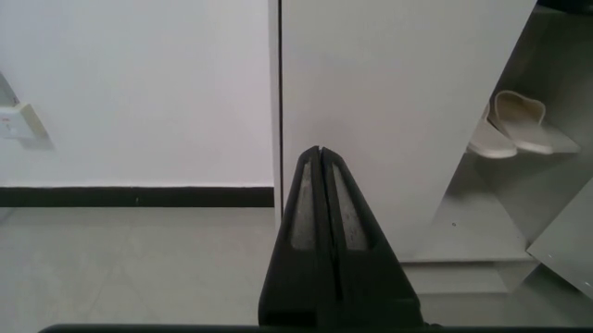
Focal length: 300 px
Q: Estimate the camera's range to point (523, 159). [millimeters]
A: 604 millimeters
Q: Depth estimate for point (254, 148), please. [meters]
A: 0.726 meters
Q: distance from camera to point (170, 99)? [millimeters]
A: 646 millimeters
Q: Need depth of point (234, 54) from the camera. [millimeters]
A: 584 millimeters
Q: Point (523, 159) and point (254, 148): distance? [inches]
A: 22.4 inches
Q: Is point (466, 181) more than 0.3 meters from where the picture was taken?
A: yes
